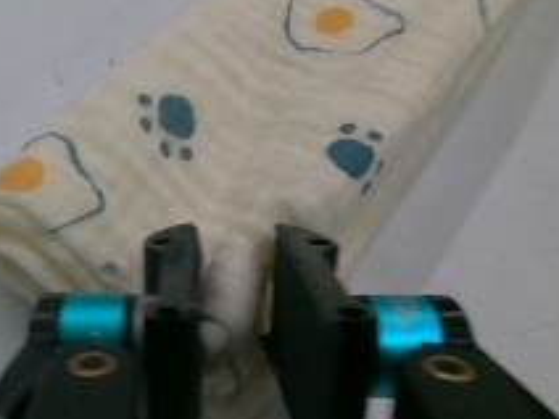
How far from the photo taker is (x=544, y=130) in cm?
18.8

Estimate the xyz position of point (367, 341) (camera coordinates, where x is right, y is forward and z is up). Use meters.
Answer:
(0.011, 0.075, -0.017)

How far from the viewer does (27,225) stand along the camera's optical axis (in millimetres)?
93

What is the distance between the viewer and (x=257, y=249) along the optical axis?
0.107 meters

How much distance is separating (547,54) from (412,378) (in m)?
0.174

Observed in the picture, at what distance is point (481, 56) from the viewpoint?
0.614 feet

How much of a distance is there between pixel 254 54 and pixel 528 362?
98 millimetres

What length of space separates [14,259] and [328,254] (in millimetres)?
53

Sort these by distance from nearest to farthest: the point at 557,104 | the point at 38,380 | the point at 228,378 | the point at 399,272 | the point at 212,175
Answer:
the point at 38,380 → the point at 228,378 → the point at 212,175 → the point at 399,272 → the point at 557,104

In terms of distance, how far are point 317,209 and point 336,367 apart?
4.6 centimetres

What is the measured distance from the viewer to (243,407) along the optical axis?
0.303 ft

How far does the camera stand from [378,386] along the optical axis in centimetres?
7.8

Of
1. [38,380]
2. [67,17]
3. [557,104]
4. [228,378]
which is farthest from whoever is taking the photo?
[557,104]

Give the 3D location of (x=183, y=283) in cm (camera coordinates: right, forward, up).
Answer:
(-1.4, 7.9, -1.0)

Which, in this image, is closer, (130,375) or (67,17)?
(130,375)

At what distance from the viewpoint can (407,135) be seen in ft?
0.472

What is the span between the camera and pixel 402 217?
153 millimetres

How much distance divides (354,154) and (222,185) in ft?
0.101

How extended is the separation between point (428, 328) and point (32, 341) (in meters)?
0.055

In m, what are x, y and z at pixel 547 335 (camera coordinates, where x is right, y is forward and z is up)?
(0.061, 0.143, -0.030)

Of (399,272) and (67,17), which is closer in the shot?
(399,272)

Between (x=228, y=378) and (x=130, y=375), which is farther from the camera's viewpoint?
(x=228, y=378)

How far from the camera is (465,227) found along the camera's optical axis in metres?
0.157
